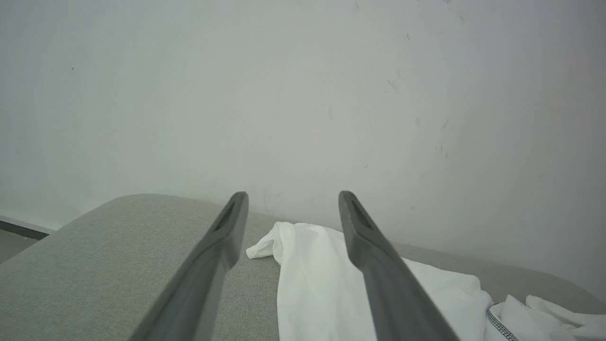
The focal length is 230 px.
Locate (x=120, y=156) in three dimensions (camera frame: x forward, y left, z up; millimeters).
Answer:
(602, 471, 26)

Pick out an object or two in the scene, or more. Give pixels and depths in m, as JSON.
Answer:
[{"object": "garment", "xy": [316, 279], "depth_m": 0.307}]

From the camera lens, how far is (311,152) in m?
0.569

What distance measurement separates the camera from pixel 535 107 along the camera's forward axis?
1.635 feet

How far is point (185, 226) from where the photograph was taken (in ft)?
1.306

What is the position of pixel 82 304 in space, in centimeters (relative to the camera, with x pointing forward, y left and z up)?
(23.7, 23.3, -14.7)

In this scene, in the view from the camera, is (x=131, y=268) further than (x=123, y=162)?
No

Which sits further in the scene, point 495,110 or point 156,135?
point 156,135

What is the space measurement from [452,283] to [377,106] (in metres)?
0.362

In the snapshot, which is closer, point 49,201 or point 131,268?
point 131,268

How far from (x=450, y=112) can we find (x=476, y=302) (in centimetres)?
39.2

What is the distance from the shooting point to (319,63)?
0.504 m

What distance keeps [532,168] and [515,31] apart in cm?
31.8

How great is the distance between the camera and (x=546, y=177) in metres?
0.545

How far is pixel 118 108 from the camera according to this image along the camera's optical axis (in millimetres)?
561

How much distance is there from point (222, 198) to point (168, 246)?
11.19 inches

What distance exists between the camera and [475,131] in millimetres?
525

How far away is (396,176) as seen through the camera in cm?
57.4
